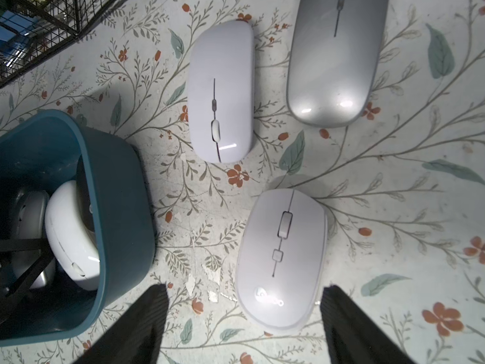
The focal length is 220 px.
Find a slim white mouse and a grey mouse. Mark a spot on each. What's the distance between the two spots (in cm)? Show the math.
Slim white mouse: at (285, 236), depth ≈ 15.0 cm
Grey mouse: at (343, 9), depth ≈ 14.2 cm
Offset in the image plane ≈ 14.5 cm
Depth offset = 15.0 − 14.2 = 0.8 cm
Distance = √(offset in the image plane² + depth offset²) = √(14.5² + 0.8²) = 14.5 cm
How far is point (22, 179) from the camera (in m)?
0.262
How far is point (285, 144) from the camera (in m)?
0.178
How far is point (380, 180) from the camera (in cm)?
15.4
